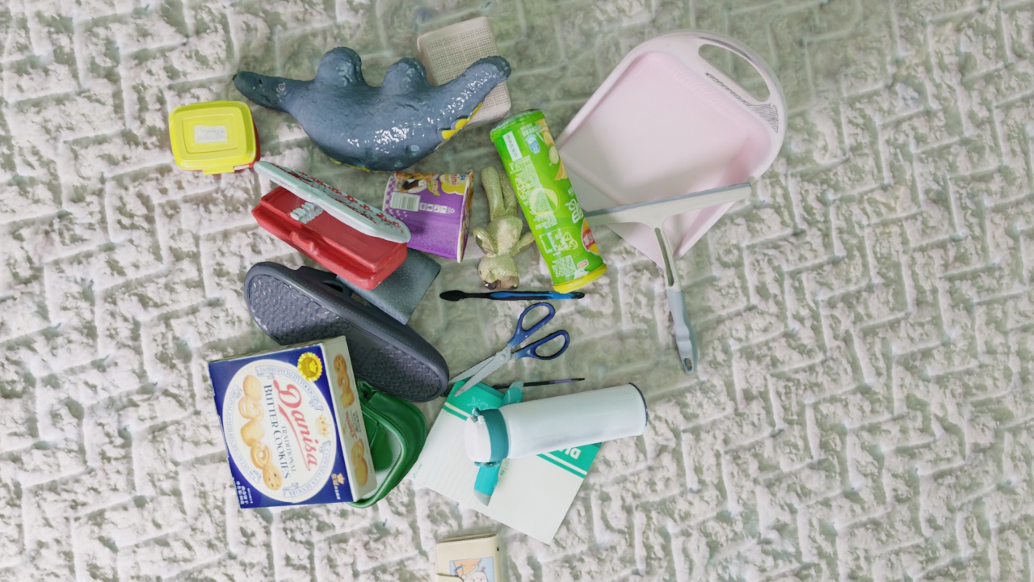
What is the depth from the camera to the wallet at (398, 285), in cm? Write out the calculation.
Opposite edges: (336, 278), (407, 323)
Actual span across the line of sight ≈ 10.1 cm
Apparent span = √((407 - 336)² + (323 - 278)²) = 84 px
Focal length ≈ 740 px
Depth = focal length · actual span / apparent span = 740 · 10.1 / 84 = 89.0 cm
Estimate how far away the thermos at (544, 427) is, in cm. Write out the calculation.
Opposite edges: (464, 440), (646, 406)
Actual span across the line of sight ≈ 22.7 cm
Apparent span = √((646 - 464)² + (440 - 406)²) = 185 px
Depth = focal length · actual span / apparent span = 740 · 22.7 / 185 = 90.8 cm
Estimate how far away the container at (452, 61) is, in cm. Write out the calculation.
Opposite edges: (449, 25), (480, 125)
Actual span across the line of sight ≈ 12.8 cm
Apparent span = √((480 - 449)² + (125 - 25)²) = 105 px
Depth = focal length · actual span / apparent span = 740 · 12.8 / 105 = 90.2 cm
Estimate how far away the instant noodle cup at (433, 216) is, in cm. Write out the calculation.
Opposite edges: (458, 173), (458, 262)
Actual span across the line of sight ≈ 10.7 cm
Apparent span = 262 - 173 = 89 px
Depth = focal length · actual span / apparent span = 740 · 10.7 / 89 = 89.0 cm
